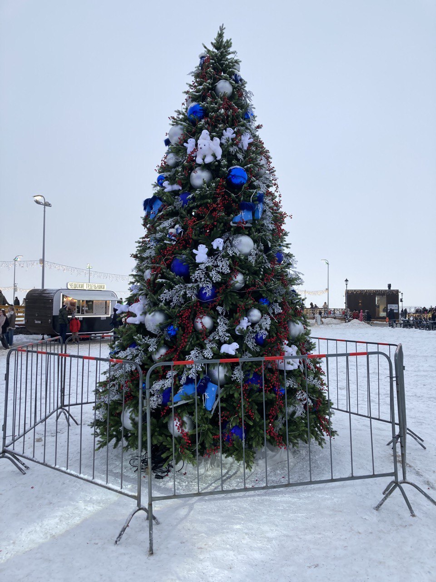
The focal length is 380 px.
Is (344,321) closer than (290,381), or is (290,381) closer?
(290,381)

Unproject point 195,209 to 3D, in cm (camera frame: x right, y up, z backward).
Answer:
(-26, 95, -443)

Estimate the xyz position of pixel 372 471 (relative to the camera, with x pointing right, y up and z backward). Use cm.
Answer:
(167, -194, -405)

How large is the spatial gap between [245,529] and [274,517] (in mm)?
327

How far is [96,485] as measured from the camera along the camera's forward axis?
13.0ft

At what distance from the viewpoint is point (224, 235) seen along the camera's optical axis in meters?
4.36

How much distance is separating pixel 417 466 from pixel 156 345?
341 centimetres

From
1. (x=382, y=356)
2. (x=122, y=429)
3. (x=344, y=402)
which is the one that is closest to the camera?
(x=122, y=429)

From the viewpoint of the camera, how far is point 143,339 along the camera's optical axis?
4312 millimetres

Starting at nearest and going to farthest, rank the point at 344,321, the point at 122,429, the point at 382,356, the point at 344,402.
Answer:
the point at 122,429 → the point at 344,402 → the point at 382,356 → the point at 344,321

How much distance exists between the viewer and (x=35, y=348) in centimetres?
1620

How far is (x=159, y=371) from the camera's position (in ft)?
13.8

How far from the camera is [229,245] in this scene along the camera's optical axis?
4.28m

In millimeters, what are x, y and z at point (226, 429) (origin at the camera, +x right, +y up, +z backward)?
(94, -1472, -3992)

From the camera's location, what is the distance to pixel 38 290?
18.4 m

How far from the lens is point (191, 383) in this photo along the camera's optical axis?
156 inches

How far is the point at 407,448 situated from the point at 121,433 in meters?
3.74

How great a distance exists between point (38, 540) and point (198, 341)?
2180 mm

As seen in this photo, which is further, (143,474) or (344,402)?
(344,402)

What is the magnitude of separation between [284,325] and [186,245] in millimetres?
1485

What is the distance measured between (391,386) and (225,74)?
13.6ft

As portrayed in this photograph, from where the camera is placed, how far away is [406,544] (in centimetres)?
296

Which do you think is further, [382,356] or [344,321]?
[344,321]
